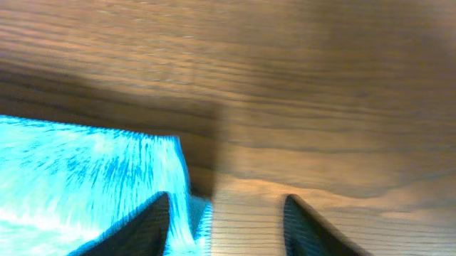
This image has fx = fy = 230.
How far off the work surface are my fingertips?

I'd estimate 9.1 cm.

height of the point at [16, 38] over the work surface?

Its height is 0.0 cm.

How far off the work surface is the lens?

It's 18.6 cm up.

